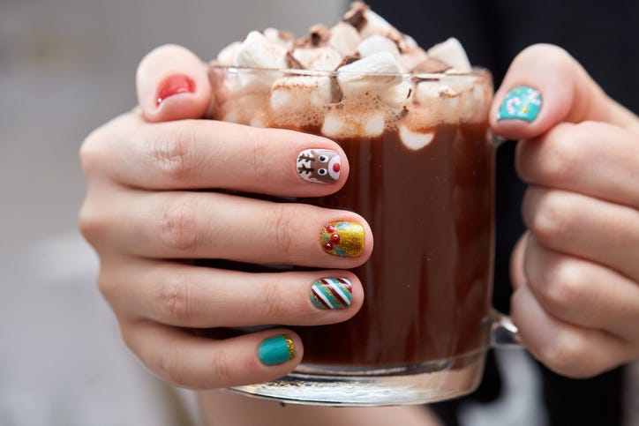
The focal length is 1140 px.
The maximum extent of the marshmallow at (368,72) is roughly 0.02 m.
